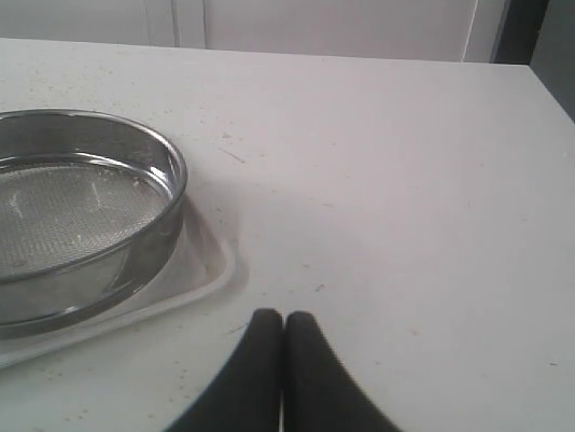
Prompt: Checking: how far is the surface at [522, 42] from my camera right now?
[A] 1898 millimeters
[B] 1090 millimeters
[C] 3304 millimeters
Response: B

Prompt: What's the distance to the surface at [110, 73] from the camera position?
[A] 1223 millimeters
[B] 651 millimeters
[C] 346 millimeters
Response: B

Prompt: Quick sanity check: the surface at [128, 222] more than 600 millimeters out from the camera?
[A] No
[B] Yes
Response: A

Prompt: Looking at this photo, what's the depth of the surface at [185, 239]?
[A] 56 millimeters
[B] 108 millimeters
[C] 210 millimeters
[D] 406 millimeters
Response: D

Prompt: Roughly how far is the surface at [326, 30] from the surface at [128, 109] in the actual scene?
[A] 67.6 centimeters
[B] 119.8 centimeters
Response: A

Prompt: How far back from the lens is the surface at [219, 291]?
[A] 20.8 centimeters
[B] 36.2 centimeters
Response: B

